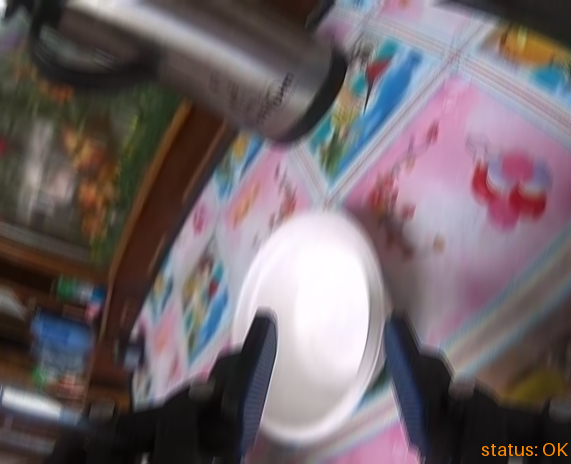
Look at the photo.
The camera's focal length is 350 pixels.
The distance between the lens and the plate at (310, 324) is 0.23m.
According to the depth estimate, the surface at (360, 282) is 0.20m from the camera.
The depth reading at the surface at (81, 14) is 0.20m.
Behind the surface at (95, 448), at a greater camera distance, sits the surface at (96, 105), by 0.96m.
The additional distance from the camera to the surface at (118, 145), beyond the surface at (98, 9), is 0.94m.
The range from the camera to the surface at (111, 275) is 1.42m.
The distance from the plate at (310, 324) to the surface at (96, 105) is 1.16m.
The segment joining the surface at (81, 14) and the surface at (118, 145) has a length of 1.06m.
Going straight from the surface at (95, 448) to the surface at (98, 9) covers 0.28m.
